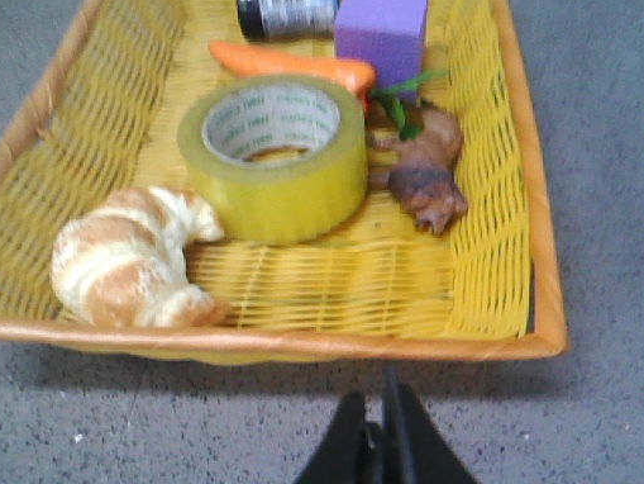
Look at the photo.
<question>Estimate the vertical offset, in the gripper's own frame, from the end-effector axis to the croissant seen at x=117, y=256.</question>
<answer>1.1 inches down</answer>
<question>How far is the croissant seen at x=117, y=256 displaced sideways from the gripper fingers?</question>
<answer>4.8 inches to the left</answer>
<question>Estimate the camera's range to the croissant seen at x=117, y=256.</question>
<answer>11.7 inches</answer>
